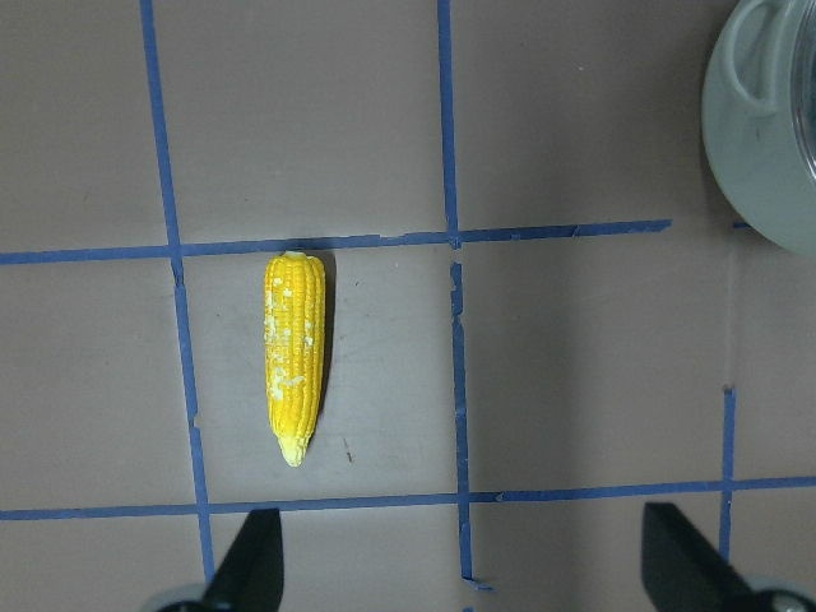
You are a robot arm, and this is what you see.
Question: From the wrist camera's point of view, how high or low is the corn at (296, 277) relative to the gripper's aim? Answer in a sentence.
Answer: To bring the jaws onto the corn at (296, 277) vertically in the wrist view, the gripper should travel 4.7 cm up.

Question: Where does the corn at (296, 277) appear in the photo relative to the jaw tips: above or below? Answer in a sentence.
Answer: The corn at (296, 277) appears above the jaw tips in the photo.

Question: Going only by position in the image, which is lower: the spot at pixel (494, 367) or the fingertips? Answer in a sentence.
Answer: The fingertips are lower in the image.

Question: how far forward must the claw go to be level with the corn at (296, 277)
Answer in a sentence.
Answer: Measured along the approach axis, the fingertips are short of the corn at (296, 277) by 30.9 cm.

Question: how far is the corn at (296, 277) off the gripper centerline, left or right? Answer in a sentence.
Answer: The horizontal offset in the image from the tool tip to the corn at (296, 277) is 10.5 cm to the left.

